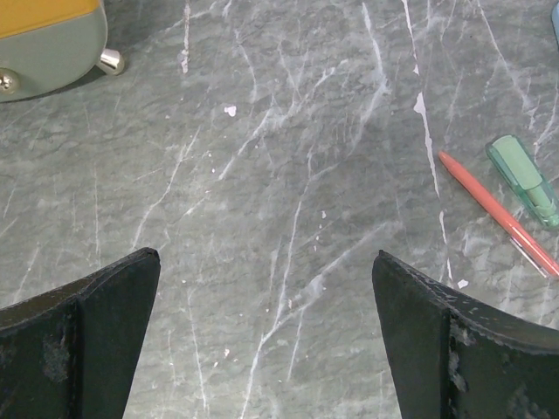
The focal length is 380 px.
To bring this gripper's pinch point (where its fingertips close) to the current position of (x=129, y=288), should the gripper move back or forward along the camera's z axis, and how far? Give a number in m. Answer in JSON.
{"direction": "back", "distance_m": 0.029}

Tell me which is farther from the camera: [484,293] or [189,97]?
[189,97]

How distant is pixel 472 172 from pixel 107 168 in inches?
13.32

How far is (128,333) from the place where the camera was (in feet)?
0.392

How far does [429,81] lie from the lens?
1.155ft

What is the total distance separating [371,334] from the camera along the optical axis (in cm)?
30.9

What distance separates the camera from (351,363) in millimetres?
306

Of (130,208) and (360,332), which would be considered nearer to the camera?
(360,332)

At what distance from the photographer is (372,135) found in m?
0.346

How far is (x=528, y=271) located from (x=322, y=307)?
17.3 centimetres

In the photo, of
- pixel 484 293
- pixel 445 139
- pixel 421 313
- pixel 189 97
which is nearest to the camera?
pixel 421 313

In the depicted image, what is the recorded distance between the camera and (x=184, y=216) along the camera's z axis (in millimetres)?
347

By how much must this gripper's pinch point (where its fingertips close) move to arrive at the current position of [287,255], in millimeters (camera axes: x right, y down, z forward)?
(13, 22, 181)

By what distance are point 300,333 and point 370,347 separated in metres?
0.059

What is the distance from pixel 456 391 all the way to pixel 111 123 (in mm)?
383

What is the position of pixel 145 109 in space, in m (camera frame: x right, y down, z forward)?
(-0.134, -0.100, 0.376)

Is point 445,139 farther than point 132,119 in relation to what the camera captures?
No

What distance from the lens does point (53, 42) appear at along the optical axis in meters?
0.308

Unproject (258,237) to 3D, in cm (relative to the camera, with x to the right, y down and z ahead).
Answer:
(-1.9, 2.5, 33.6)

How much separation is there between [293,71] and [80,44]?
0.620 feet

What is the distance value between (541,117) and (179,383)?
39.3 cm

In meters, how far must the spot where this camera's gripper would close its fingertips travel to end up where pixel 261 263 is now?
0.184

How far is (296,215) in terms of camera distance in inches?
13.27

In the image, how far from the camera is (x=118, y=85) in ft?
1.262

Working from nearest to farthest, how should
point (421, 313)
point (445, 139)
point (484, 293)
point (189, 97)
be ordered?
1. point (421, 313)
2. point (484, 293)
3. point (445, 139)
4. point (189, 97)

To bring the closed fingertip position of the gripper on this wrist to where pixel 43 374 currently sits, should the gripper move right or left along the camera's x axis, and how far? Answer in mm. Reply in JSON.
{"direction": "left", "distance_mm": 43}

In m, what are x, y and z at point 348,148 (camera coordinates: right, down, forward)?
(0.063, -0.056, 0.346)
